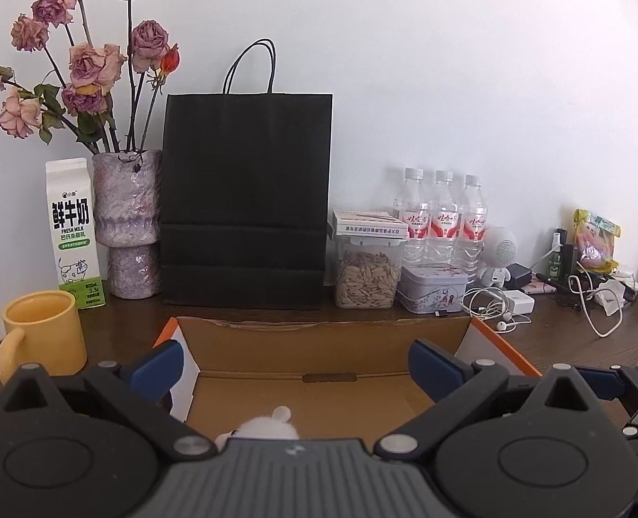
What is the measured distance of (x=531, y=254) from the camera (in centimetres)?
71.6

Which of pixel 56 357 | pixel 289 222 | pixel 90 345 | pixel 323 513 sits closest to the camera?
pixel 323 513

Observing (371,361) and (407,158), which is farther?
(407,158)

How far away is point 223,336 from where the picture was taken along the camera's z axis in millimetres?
346

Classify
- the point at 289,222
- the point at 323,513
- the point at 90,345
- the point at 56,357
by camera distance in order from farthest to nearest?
the point at 289,222 → the point at 90,345 → the point at 56,357 → the point at 323,513

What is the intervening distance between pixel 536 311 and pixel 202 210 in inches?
24.27

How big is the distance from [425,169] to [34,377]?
664 millimetres

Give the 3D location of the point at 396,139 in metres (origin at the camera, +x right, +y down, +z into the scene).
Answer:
(0.146, -0.219, 0.617)

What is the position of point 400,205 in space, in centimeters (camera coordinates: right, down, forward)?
(14.9, -9.7, 62.9)

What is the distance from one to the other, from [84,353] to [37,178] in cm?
46.2

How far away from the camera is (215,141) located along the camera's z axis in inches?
19.16

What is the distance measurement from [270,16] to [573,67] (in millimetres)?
719

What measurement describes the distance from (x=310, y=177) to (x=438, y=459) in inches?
18.75

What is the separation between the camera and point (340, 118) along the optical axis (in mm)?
596

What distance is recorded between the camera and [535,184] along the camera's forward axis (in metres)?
0.67

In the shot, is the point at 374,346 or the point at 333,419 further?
the point at 374,346

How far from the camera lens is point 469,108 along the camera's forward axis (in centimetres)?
61.2

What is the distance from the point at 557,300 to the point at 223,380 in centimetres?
67.5

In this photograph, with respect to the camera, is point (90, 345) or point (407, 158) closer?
point (90, 345)

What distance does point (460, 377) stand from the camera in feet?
0.33

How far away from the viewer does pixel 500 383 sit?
83 millimetres

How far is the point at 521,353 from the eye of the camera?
433 mm

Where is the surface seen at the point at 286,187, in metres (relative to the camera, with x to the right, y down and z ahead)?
(-0.047, -0.104, 0.507)
